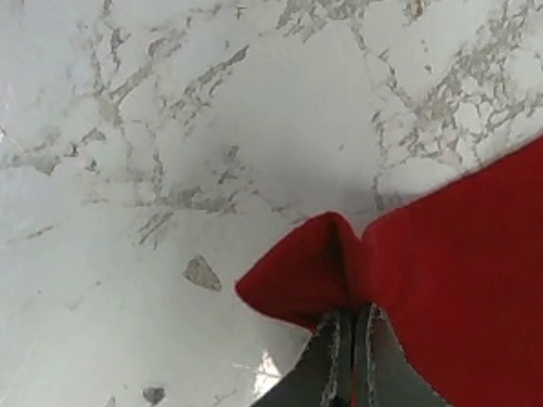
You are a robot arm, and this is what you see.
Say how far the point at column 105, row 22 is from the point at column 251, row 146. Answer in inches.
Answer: Roughly 1.7in.
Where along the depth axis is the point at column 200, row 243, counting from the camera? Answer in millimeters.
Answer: 182mm or so.
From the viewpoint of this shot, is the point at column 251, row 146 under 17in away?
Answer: yes
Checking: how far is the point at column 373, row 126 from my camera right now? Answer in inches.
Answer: It's 7.4in away.
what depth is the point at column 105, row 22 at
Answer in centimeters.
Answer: The point at column 105, row 22 sits about 17.1cm away.
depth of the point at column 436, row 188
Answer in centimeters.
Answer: It's roughly 19.3cm from the lens.
